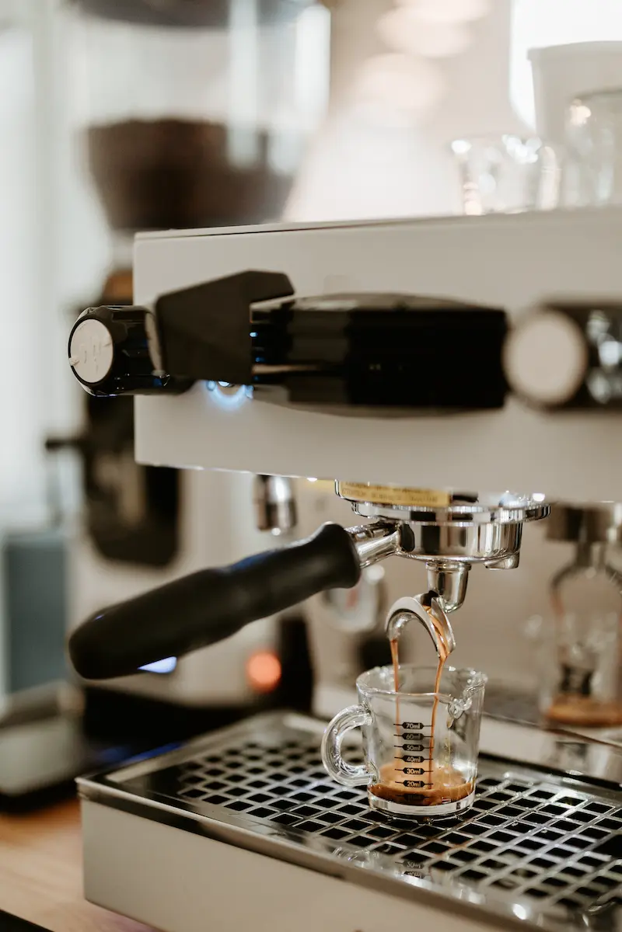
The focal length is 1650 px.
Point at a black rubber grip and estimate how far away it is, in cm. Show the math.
Position in the image: (211, 605)
Edges: (71, 658), (354, 549)
Span in the image = sqrt((354 - 71)^2 + (658 - 549)^2) = 303 px
Physical span ≈ 12.5 cm
Distance from the camera = focal length * physical span / span in the image = 1650 * 12.5 / 303 = 68.1 cm
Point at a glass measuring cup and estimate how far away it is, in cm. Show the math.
Position in the image: (411, 741)
Edges: (368, 798), (475, 672)
Span in the image = sqrt((475 - 368)^2 + (798 - 672)^2) = 165 px
Physical span ≈ 7.7 cm
Distance from the camera = focal length * physical span / span in the image = 1650 * 7.7 / 165 = 77.0 cm
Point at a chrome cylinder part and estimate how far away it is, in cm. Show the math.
Position in the image: (274, 503)
Edges: (269, 475), (281, 533)
Span in the image = sqrt((281 - 269)^2 + (533 - 475)^2) = 59 px
Physical span ≈ 3.0 cm
Distance from the camera = focal length * physical span / span in the image = 1650 * 3.0 / 59 = 83.9 cm
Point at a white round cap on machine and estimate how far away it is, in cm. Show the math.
Position in the image: (546, 358)
Edges: (543, 405), (548, 311)
Span in the image = sqrt((548 - 543)^2 + (405 - 311)^2) = 94 px
Physical span ≈ 3.5 cm
Distance from the camera = focal length * physical span / span in the image = 1650 * 3.5 / 94 = 61.4 cm
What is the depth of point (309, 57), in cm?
99.5
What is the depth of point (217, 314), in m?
0.707
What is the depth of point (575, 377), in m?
0.610
